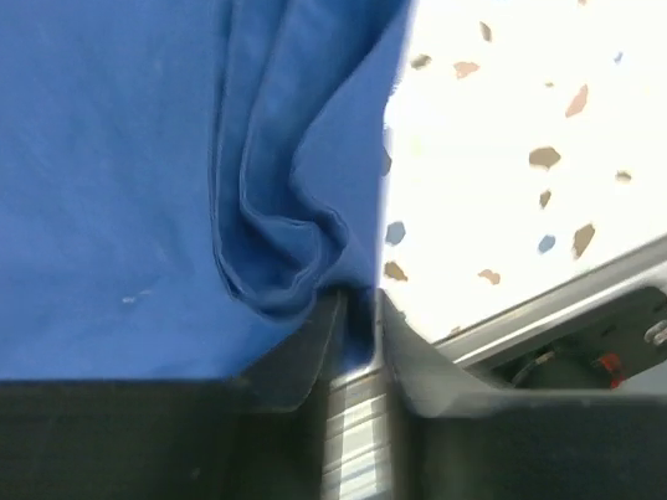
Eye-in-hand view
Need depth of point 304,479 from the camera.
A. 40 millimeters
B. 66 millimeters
B
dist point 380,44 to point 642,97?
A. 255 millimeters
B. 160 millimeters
B
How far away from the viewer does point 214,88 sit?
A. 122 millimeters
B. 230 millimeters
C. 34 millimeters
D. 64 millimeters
B
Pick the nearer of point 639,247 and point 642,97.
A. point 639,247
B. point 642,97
B
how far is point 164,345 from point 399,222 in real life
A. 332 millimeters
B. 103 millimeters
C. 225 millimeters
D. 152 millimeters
D
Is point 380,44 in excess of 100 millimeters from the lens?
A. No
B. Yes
B
